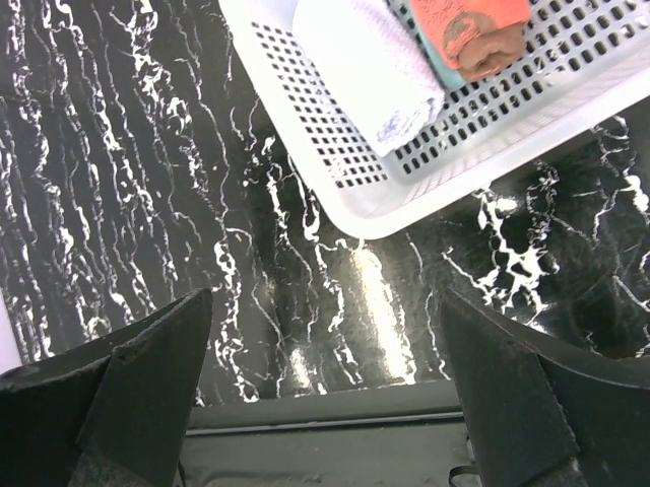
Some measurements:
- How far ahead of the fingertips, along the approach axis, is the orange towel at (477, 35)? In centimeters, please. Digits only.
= 21.6
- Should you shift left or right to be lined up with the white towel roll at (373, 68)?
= right
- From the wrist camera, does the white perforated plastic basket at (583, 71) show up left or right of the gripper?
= right
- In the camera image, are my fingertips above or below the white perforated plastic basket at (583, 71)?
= below
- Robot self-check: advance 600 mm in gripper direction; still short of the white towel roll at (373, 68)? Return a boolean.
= false
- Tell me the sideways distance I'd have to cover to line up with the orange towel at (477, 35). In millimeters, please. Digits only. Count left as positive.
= -109
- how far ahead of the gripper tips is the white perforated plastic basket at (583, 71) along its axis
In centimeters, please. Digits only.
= 22.0
